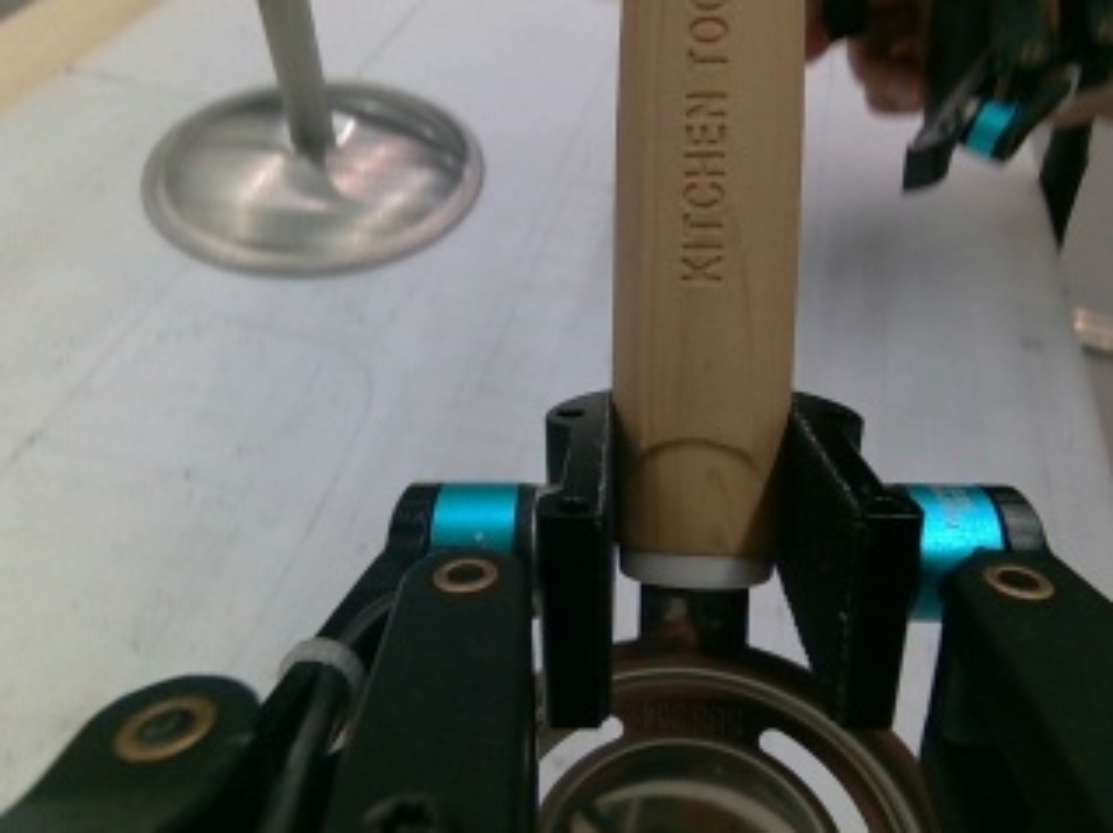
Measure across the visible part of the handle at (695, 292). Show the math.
True span ≈ 1.9 cm
Endpoints: (617, 290), (791, 295)
Apparent span = √((791 - 617)² + (295 - 290)²) = 174 px
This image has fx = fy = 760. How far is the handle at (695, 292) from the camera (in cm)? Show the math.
Distance from the camera = focal length · true span / apparent span = 760 · 1.9 / 174 = 8.3 cm
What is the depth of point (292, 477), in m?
0.250
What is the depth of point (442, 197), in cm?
34.5
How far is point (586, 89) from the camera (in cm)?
42.2
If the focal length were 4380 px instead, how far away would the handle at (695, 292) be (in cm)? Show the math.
Distance from the camera = focal length · true span / apparent span = 4380 · 1.9 / 174 = 47.8 cm
